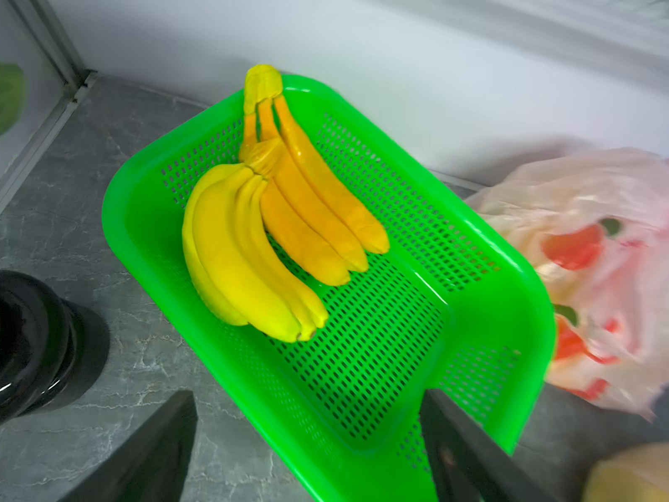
**To move the green basket near (442, 319) onto the spot where the plastic bag near (598, 215) is, which way and how far in camera left/right, up/down and forward/back?
(a) 10.4 centimetres to the left; 10.8 centimetres up; 7.9 centimetres back
(b) 10.4 centimetres to the left; 10.8 centimetres down; 7.9 centimetres back
(c) 10.4 centimetres to the right; 10.8 centimetres up; 7.9 centimetres back
(d) 10.4 centimetres to the right; 10.8 centimetres down; 7.9 centimetres back**
c

**Compared with the banana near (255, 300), is the green basket near (442, 319) farther from the camera or closer to it?
(a) closer
(b) farther**
b

**To bring the banana to the plastic bag near (598, 215), is the motion to the right or to the left in the image?
(a) right
(b) left**
a

**In this photo, which way must the plastic bag near (598, 215) travel vertically to reach the banana: up or down?
(a) up
(b) down**
b

